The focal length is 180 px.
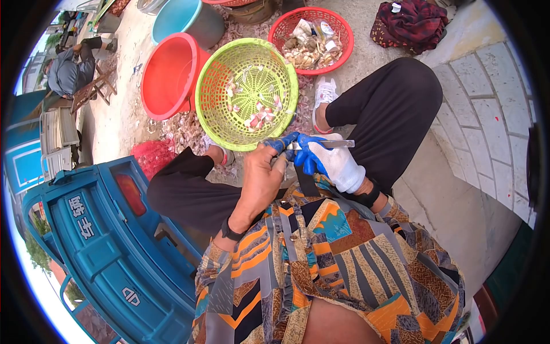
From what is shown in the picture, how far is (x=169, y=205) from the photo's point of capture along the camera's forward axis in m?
0.441

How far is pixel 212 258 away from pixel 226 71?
1.905 ft

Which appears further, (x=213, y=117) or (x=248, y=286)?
(x=213, y=117)

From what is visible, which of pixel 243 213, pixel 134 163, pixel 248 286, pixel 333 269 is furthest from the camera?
pixel 134 163

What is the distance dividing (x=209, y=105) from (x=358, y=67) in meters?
0.641

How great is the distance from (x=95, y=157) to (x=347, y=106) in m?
2.610

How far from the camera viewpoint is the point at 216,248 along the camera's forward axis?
0.335 metres

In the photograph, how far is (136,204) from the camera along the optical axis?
0.566 m

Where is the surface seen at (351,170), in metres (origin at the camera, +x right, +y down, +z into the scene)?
(0.132, 0.002, 0.276)

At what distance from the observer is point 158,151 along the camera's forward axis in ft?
3.177

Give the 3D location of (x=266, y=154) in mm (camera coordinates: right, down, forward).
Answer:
(-11, -26, 297)

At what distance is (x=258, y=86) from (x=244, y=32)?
52.1cm

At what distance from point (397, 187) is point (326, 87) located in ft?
1.733

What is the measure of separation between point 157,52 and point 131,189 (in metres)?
0.638

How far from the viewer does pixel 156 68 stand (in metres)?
0.615

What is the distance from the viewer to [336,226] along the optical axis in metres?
0.247

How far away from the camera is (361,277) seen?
168 mm

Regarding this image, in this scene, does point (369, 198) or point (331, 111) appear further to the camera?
point (331, 111)

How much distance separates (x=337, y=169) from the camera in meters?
0.278

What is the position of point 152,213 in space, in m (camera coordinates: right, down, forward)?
(-0.527, 0.191, 0.622)

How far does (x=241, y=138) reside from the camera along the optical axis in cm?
55.6

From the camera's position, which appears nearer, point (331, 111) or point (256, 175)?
point (256, 175)

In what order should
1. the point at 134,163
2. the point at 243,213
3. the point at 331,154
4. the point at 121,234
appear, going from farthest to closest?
the point at 134,163
the point at 121,234
the point at 243,213
the point at 331,154
